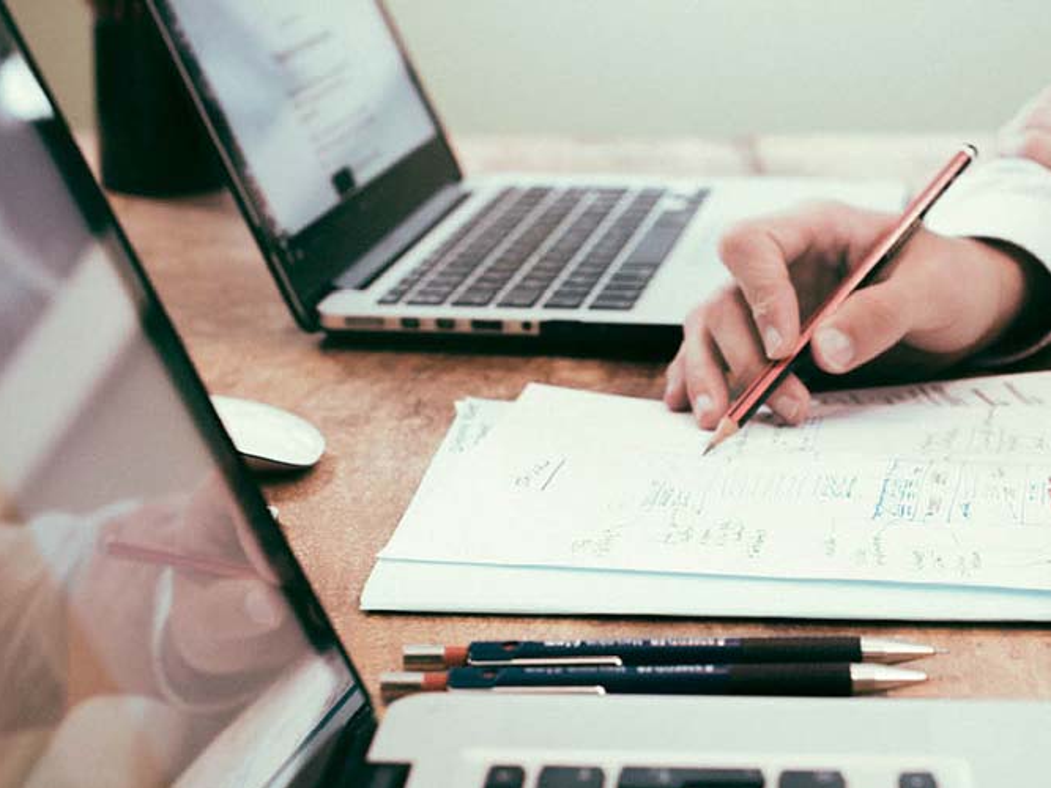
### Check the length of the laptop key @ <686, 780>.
31 mm

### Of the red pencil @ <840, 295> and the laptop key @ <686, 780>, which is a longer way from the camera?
The red pencil

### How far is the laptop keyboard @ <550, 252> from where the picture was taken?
643 mm

